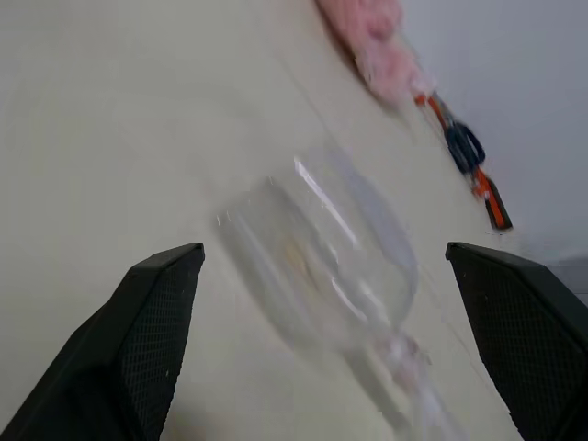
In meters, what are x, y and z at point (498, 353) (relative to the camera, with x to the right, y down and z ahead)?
(0.046, 0.029, 0.078)

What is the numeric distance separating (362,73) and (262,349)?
361 mm

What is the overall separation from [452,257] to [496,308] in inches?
0.94

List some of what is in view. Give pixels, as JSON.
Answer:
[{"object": "glass", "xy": [322, 267]}]

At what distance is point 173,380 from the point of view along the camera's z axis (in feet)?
0.256

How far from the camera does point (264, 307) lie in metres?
0.187

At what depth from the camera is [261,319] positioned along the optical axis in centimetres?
18.2

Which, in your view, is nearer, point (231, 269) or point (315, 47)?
point (231, 269)

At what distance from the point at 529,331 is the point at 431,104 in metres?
0.706

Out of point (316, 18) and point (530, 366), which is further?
point (316, 18)

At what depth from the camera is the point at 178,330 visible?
0.271 feet

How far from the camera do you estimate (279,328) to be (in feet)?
0.616

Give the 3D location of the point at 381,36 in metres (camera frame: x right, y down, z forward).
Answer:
(0.111, -0.217, 0.427)

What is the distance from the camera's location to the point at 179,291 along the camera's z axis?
3.30 inches

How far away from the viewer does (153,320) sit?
0.069 metres

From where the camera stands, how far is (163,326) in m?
0.074

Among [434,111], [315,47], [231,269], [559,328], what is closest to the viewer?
[559,328]

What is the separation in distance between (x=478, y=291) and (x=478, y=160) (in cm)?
66.8
